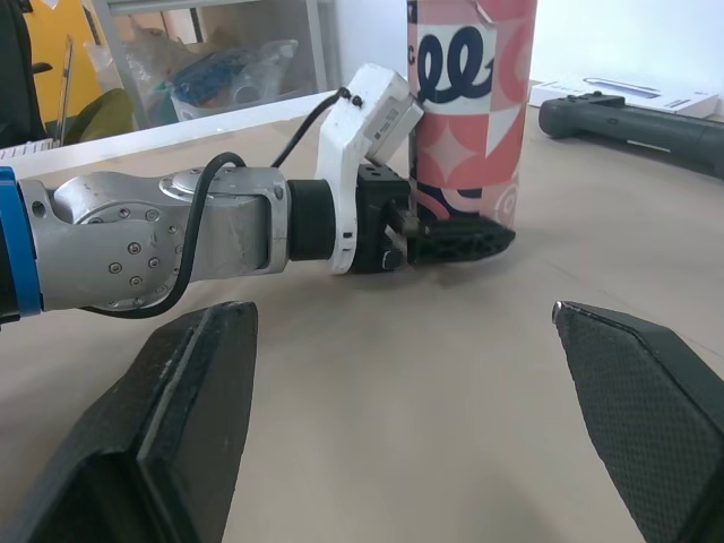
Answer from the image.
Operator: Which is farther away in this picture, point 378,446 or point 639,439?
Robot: point 378,446
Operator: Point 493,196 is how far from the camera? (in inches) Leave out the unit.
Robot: 11.1
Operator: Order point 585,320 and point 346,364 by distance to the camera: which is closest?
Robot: point 585,320
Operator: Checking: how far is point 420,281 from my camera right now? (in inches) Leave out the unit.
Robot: 11.5
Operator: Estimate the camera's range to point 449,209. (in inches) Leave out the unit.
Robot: 11.2
